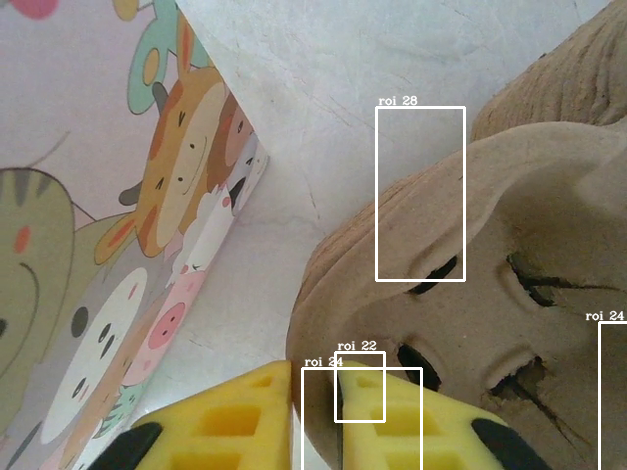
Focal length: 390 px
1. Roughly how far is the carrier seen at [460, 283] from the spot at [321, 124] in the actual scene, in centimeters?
~14.3 cm
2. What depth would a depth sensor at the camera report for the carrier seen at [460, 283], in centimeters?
~13.4 cm
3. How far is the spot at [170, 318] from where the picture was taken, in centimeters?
~20.1 cm
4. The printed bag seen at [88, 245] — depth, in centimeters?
~7.5 cm
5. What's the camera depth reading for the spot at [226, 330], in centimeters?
~23.9 cm
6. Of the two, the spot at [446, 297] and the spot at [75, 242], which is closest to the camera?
the spot at [75, 242]
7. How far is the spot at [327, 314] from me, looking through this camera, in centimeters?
~8.8 cm
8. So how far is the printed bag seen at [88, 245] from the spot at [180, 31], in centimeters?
~4.8 cm
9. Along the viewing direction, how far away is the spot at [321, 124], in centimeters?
~23.9 cm
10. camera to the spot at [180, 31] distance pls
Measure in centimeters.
~8.1 cm
